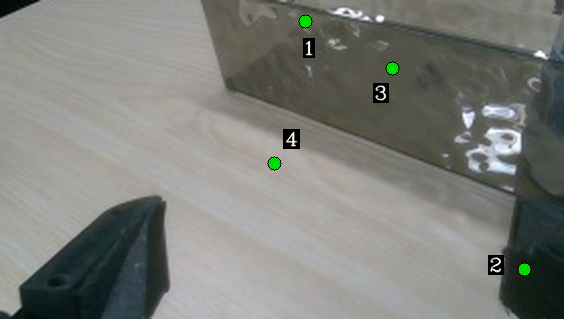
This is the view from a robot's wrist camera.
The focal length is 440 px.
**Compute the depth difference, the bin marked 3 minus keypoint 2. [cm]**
approximately 13.2 centimeters

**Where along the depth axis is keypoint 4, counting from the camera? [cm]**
approximately 26.6 centimeters

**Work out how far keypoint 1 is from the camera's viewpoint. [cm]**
approximately 24.0 centimeters

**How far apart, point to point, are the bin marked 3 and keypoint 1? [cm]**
approximately 5.5 centimeters

